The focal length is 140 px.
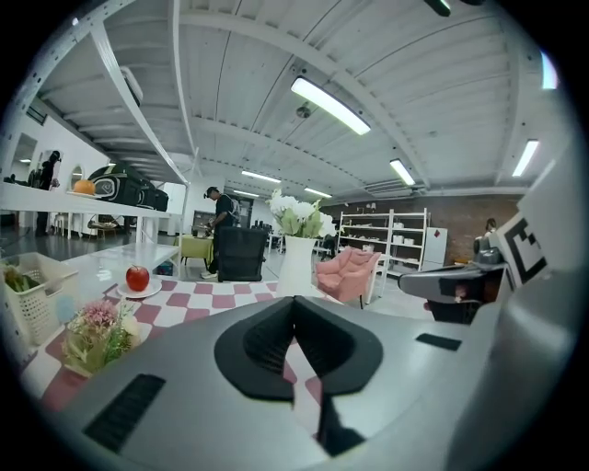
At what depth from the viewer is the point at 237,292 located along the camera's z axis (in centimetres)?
46.9

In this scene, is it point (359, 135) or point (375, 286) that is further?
point (375, 286)

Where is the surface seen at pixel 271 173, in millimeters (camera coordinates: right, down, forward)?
(-696, -1977, 4605)

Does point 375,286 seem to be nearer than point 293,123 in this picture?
No

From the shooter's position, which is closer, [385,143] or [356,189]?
[385,143]

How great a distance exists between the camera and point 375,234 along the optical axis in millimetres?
4277

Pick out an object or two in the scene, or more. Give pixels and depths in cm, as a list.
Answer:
- vase [296,268]: 32.1 cm

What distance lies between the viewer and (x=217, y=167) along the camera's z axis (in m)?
3.998

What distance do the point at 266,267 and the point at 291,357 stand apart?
133.73 inches

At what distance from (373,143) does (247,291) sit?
3.189 metres

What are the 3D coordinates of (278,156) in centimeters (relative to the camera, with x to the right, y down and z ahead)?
(-35.8, -194.0, 341.1)

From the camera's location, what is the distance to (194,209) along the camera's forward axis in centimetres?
431.3

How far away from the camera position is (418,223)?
321.6 centimetres

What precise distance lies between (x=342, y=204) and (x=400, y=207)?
226.3 cm

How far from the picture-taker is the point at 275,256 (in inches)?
193.35

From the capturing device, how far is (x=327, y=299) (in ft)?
1.635

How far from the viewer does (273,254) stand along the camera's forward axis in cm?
528.0

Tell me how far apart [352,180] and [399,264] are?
3.095 meters
